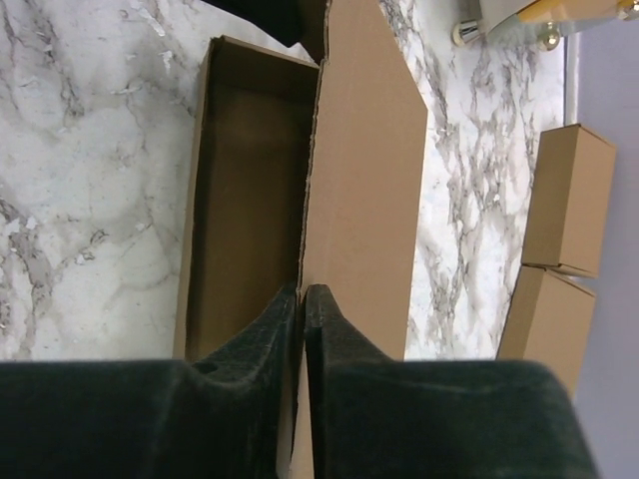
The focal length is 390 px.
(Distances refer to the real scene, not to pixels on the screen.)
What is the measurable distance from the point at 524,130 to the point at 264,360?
0.540 metres

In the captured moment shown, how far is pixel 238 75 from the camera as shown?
300 millimetres

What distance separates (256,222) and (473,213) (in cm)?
27.1

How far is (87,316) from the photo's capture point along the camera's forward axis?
28.2 cm

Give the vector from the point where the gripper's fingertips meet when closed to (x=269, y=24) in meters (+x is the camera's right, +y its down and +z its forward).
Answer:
(-0.024, -0.144, 0.077)

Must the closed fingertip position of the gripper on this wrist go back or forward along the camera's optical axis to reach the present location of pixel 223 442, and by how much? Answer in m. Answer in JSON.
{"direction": "back", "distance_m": 0.106}

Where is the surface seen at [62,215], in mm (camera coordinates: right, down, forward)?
(-181, -18, 272)

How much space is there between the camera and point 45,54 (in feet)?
0.868

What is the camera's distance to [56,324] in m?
0.273

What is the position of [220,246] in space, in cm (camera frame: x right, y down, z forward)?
(-8.3, 0.5, 32.3)

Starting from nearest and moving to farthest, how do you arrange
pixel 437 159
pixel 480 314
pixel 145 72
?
pixel 145 72 < pixel 437 159 < pixel 480 314

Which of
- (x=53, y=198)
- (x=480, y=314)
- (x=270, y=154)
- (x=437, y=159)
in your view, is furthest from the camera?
(x=480, y=314)

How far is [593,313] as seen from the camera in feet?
1.848

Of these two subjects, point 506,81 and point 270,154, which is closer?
point 270,154

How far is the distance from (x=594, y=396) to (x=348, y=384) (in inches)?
27.50

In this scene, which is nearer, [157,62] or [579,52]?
[157,62]

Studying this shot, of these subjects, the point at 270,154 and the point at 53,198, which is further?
the point at 270,154

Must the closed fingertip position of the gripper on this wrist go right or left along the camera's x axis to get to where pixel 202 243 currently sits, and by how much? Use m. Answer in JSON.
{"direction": "left", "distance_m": 0.088}

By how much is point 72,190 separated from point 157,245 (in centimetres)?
6.9

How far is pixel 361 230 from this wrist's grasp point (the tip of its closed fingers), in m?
0.086

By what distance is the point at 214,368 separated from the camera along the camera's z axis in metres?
0.071

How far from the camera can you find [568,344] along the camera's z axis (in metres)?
0.519

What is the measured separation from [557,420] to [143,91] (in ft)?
1.082

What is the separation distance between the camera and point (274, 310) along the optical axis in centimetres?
11.1

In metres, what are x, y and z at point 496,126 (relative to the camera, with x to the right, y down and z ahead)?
(0.217, -0.142, 0.483)

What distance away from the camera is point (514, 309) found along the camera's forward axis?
1.639 feet

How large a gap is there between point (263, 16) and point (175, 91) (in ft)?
0.384
